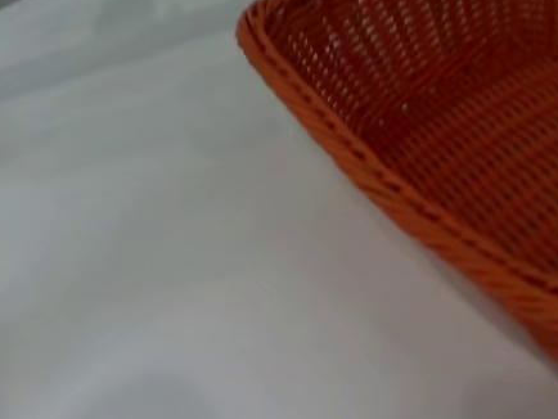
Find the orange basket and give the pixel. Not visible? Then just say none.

(547,148)

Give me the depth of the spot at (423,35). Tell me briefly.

Close to 0.443 meters.

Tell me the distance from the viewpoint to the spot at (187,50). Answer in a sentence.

It's about 0.617 meters away.

